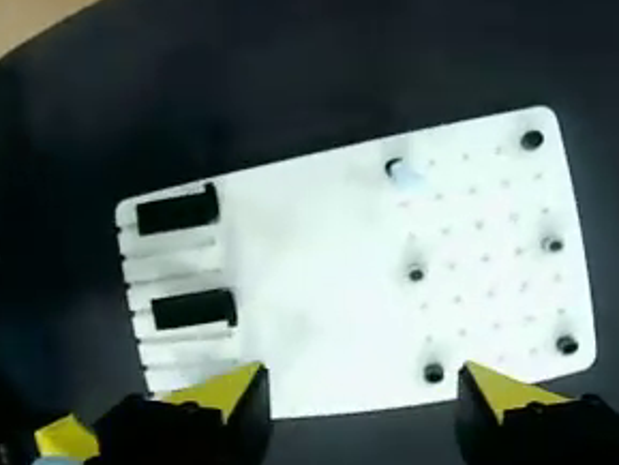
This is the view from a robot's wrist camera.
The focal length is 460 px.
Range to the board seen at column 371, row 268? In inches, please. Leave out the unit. 10.3
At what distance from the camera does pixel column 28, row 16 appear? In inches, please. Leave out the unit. 52.8
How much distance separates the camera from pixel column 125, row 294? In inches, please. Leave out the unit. 12.4
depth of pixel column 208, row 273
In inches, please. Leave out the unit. 11.4
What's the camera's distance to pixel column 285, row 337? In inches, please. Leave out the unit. 10.9
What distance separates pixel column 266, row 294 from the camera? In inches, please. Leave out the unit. 11.0
